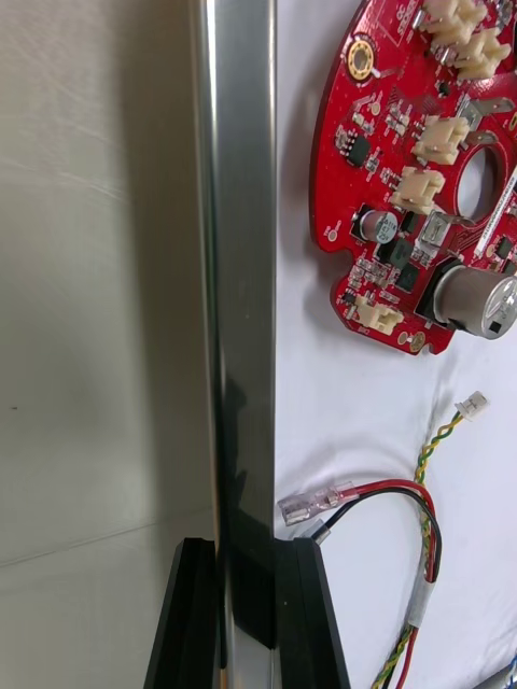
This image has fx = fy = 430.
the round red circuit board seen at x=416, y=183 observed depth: 12.0 cm
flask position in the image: no flask visible
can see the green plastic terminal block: false
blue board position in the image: not found
